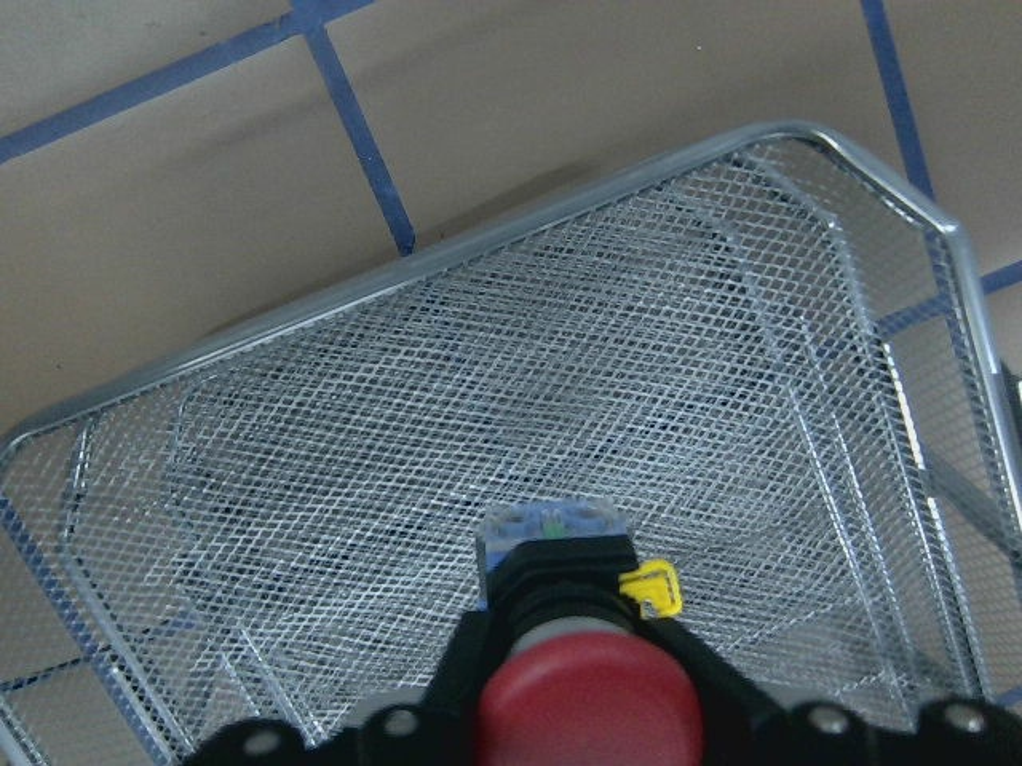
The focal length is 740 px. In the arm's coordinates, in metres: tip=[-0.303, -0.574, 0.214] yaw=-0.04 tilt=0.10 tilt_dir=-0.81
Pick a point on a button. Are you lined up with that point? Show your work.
Button: at (590, 702)
Going straight down, the gripper lands at: (568, 650)
Error right in the image ~ -0.001 m
Error up in the image ~ 0.010 m (as if seen from straight overhead; perspective puts the point's pixel below the landing spot)
Image right, in the arm's axes = (cos(yaw), sin(yaw)) = (cos(-0.04), sin(-0.04)) = (0.999, -0.040)
Image up, in the arm's axes = (-sin(yaw), cos(yaw)) = (0.040, 0.999)
Move = error right * image right + error up * image up = -0.001 * (0.999, -0.040) + 0.010 * (0.040, 0.999) = (-0.001, 0.010) m
Target = tip + move = (-0.303, -0.574) + (-0.001, 0.010) = (-0.304, -0.564) m
Distance to move = sqrt((-0.001)**2 + 0.010**2) = 0.010 m
Lined up (within 0.02 m)? 0.010 < 0.02, so yes
